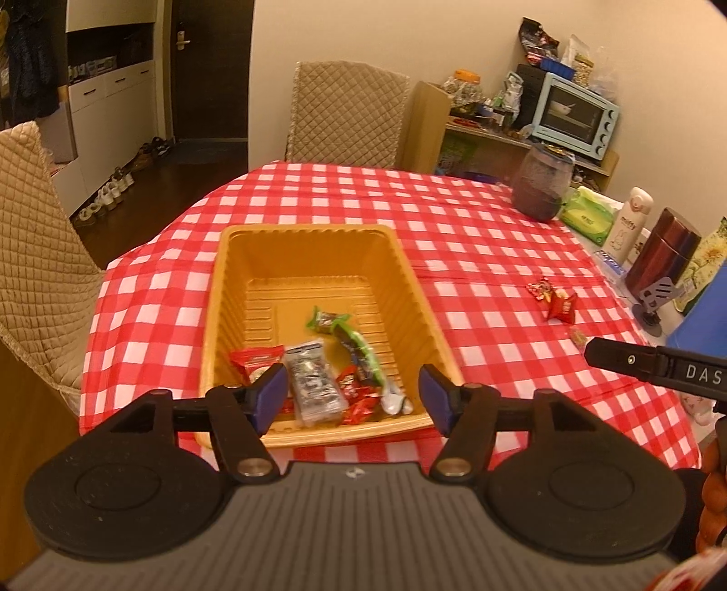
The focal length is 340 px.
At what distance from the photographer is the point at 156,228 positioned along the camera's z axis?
1746mm

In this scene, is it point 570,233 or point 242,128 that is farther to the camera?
point 242,128

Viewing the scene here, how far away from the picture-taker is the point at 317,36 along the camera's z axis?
113.7 cm

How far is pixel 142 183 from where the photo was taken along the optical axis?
2142 millimetres

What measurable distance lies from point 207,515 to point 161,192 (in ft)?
8.25

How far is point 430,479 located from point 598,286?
0.66m

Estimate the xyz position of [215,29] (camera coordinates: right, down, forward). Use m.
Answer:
(-1.214, -2.263, 2.150)

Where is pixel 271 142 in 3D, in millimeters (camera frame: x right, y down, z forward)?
(-384, -668, 1445)

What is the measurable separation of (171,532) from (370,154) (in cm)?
137.3

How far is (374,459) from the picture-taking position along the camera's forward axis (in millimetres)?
275

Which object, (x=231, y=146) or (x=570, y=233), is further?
(x=231, y=146)

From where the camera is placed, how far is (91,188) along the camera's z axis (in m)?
1.74

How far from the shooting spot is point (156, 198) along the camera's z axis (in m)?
2.00

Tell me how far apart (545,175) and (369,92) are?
0.80 metres

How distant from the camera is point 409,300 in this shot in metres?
0.36

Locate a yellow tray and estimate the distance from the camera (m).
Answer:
(219, 290), 0.317 m

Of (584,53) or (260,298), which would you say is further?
(584,53)

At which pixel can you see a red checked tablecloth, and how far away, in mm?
(319, 199), 606 mm

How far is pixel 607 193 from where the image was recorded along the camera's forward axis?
1.24m
